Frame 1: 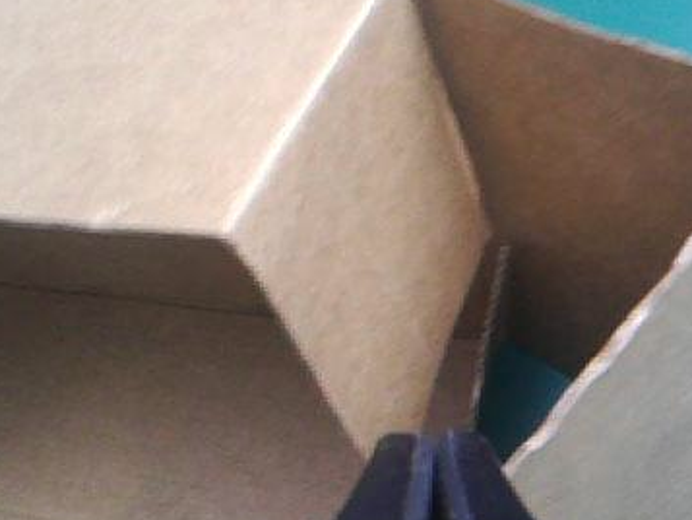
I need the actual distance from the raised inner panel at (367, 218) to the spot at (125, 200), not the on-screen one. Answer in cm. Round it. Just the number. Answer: 6
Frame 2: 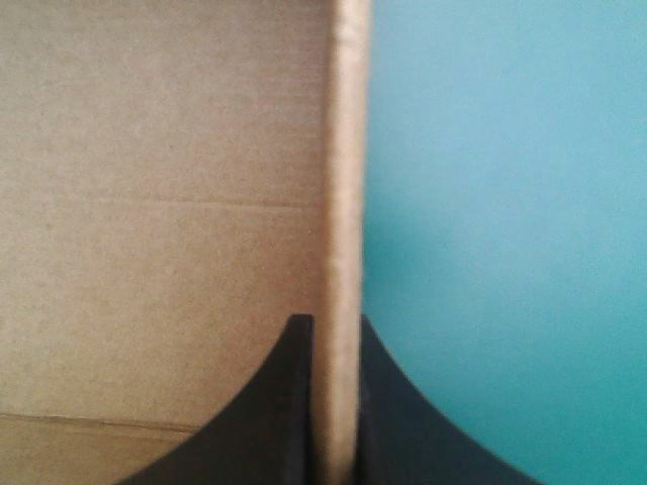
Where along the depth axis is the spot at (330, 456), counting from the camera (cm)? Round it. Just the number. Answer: 7
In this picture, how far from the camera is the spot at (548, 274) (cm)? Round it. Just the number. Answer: 20
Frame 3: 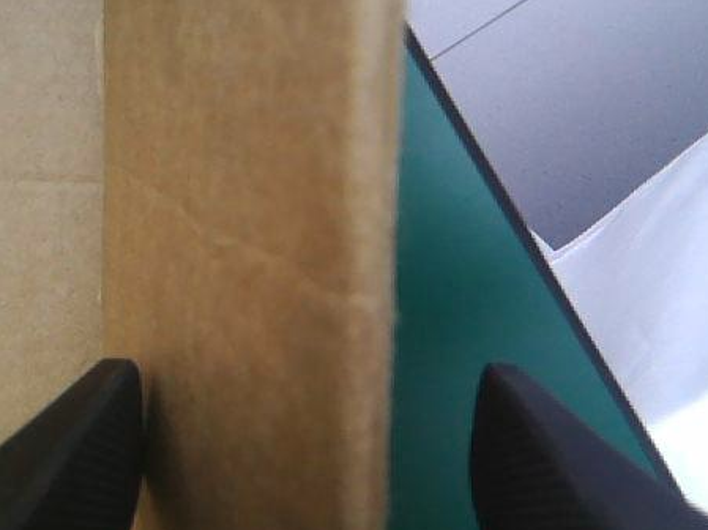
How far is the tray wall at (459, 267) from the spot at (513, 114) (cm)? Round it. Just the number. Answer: 37
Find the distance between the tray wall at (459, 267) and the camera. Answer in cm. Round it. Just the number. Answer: 15
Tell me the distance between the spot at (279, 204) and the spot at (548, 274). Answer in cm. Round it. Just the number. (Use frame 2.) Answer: 11
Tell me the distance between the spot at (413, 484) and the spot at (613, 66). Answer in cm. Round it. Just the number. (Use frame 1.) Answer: 14
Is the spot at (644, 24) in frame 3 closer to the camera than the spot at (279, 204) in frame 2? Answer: no
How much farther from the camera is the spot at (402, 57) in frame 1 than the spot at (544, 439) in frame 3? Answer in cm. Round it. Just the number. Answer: 13
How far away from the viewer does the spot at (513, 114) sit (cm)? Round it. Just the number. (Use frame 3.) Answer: 49
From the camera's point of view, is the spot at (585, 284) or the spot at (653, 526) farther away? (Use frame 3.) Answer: spot at (585, 284)
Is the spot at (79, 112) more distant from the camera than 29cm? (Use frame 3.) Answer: no
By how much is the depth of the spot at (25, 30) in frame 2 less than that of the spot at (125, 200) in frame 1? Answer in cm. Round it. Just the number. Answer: 4
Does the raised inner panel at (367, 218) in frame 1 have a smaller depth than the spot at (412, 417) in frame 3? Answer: no
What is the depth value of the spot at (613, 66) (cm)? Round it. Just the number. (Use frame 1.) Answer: 21
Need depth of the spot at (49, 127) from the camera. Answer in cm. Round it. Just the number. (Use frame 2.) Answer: 17
